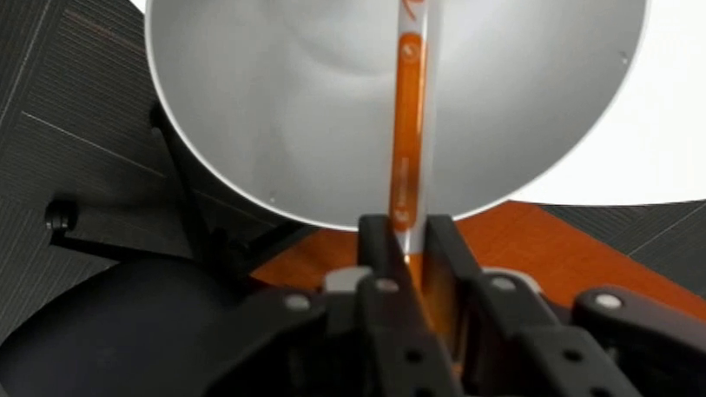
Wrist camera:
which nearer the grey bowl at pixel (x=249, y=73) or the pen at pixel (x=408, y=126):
The pen.
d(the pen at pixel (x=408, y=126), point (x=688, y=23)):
8 inches.
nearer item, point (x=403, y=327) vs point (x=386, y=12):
Point (x=403, y=327).
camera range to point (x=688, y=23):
12 inches.
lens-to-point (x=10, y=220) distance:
52 inches.
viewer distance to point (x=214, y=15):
9 inches.
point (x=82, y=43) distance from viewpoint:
41 inches.
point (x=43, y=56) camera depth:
42 inches.
